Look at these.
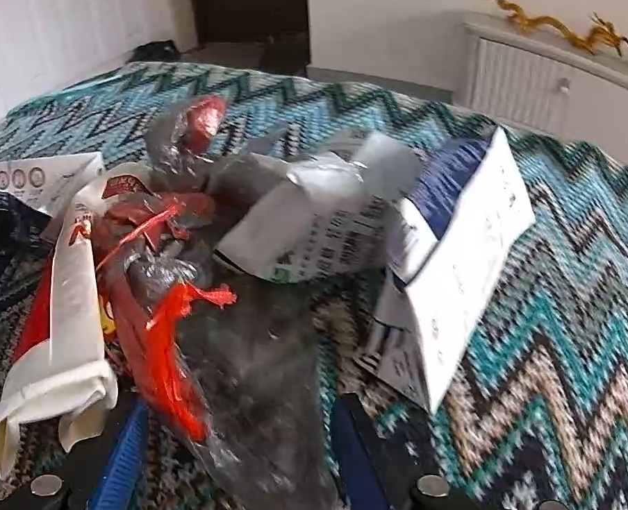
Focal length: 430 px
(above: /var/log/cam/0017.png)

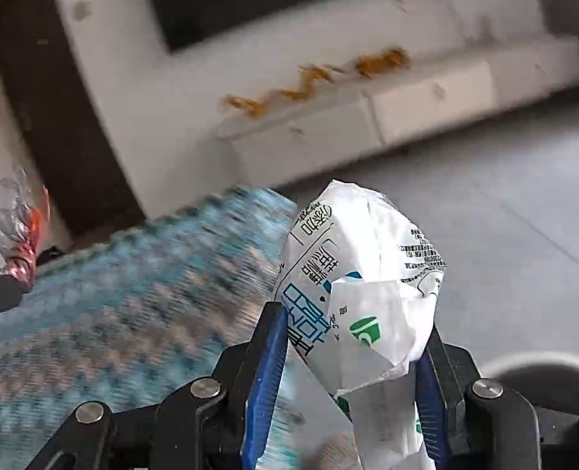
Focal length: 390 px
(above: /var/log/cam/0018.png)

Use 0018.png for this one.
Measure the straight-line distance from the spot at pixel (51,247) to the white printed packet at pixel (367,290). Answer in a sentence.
The distance from the spot at pixel (51,247) to the white printed packet at pixel (367,290) is 294.1 centimeters.
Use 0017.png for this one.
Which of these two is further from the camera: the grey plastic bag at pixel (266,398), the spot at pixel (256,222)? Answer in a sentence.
Between the grey plastic bag at pixel (266,398) and the spot at pixel (256,222), the more distant from the lens is the spot at pixel (256,222).
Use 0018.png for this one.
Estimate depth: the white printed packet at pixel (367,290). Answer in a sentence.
The distance between the camera and the white printed packet at pixel (367,290) comes out to 10.2 centimeters.
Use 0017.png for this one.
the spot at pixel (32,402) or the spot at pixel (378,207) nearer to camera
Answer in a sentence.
The nearer to the camera, of the spot at pixel (32,402) and the spot at pixel (378,207), is the spot at pixel (32,402).
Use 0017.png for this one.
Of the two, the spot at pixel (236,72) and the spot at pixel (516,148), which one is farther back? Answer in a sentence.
In terms of distance to the camera, between the spot at pixel (236,72) and the spot at pixel (516,148) the larger belongs to the spot at pixel (236,72).
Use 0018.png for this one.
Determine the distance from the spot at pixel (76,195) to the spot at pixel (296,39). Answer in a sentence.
From the spot at pixel (76,195) to the spot at pixel (296,39) it is 193.6 centimeters.
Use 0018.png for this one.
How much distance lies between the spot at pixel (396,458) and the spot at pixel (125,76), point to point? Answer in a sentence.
The spot at pixel (396,458) and the spot at pixel (125,76) are 194.8 centimeters apart.
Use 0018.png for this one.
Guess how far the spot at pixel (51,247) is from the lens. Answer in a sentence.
The spot at pixel (51,247) has a depth from the camera of 246.3 centimeters.
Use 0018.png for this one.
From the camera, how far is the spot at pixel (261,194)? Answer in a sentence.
The camera is separated from the spot at pixel (261,194) by 59.5 centimeters.
